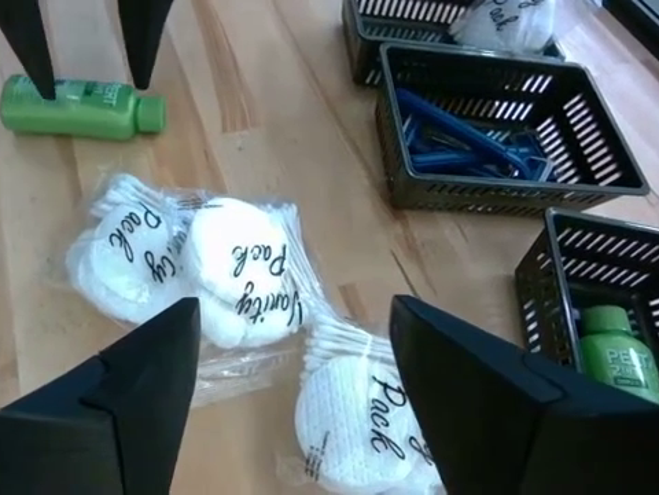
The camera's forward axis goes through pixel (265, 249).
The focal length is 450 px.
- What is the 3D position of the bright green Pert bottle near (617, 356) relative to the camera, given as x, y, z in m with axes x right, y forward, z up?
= [0.189, 0.237, -0.060]
